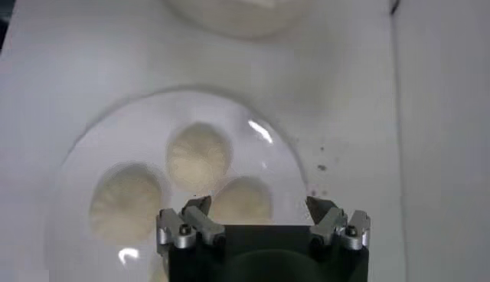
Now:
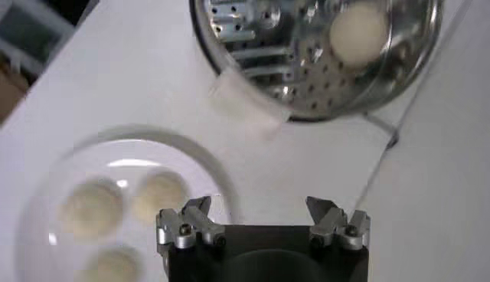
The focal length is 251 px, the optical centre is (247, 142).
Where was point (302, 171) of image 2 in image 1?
[337, 67]
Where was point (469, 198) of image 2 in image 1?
out of view
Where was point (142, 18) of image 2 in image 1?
out of view
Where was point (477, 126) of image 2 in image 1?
out of view
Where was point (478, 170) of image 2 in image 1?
out of view
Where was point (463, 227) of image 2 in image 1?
out of view
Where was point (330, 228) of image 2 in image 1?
on the gripper
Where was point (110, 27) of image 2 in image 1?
out of view
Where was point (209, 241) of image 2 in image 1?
on the gripper
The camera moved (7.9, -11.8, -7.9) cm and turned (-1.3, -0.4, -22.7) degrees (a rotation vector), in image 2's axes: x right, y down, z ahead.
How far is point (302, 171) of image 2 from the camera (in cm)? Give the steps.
Same point in image 1: (337, 67)
Lens distortion: small
Without the rotation = (337, 67) rotated by (1.3, 0.4, 22.7) degrees = (363, 102)
Disparity in y = 102 - 171 = -69 px
Pixels from centre = 102 - 142 = -40 px
Depth = (focal length · move down - pixels from centre · move ahead) / disparity = (251 · (-11.8) - (-40) · (-7.9)) / (-69) = (-2961.8 - 316) / (-69) = -3277.8 / (-69) = 47.5 cm
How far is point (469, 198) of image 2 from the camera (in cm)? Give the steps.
Same point in image 1: out of view, so can't triangulate
Estimated depth ≈ 54.4 cm
